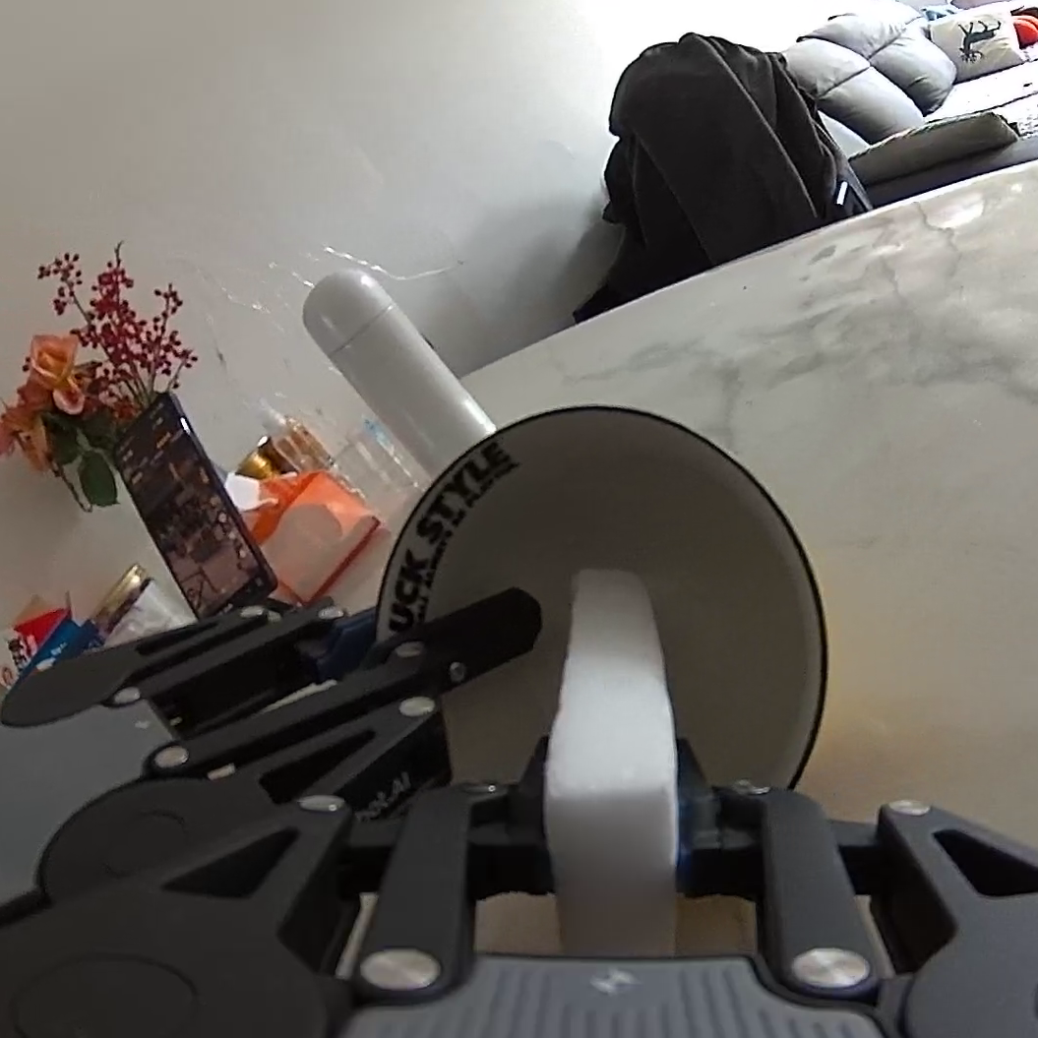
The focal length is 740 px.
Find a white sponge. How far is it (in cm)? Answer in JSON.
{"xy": [609, 811], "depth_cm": 8.8}
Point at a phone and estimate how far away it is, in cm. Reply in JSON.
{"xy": [211, 553], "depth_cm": 45.6}
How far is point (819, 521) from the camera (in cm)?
26.1
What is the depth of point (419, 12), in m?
1.035
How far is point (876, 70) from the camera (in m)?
1.861
